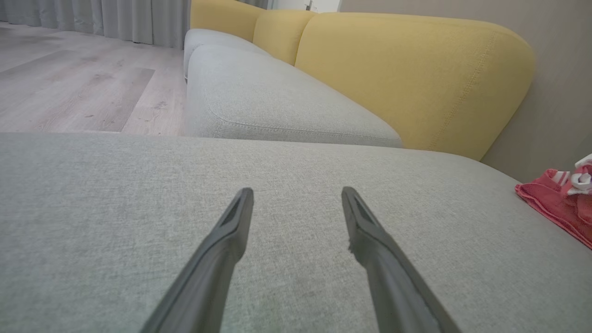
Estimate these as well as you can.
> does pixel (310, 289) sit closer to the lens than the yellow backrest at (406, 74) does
Yes
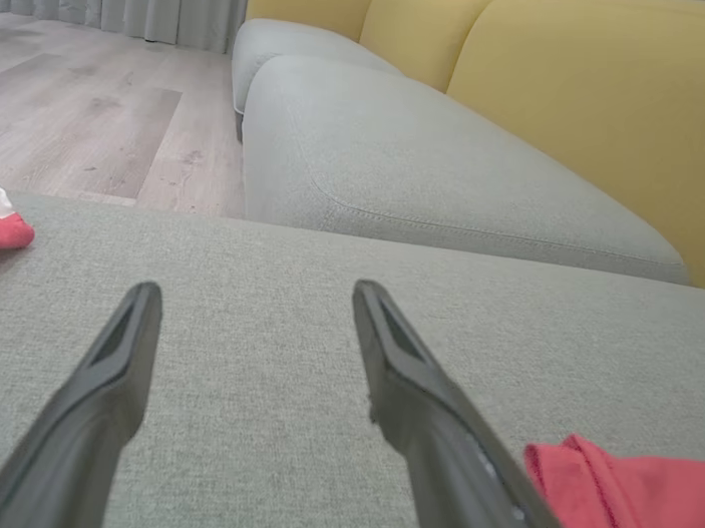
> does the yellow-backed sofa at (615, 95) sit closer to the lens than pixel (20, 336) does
No
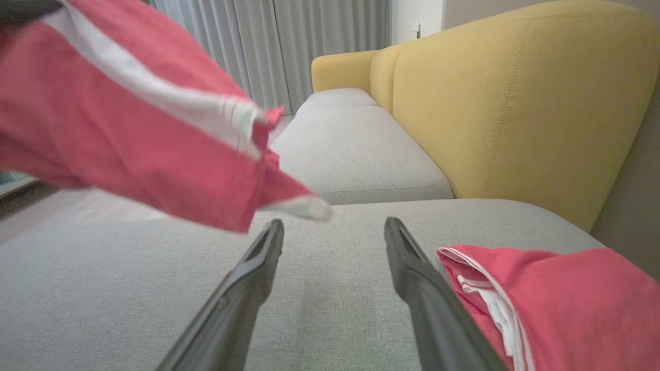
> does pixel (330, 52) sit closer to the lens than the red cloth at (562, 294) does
No
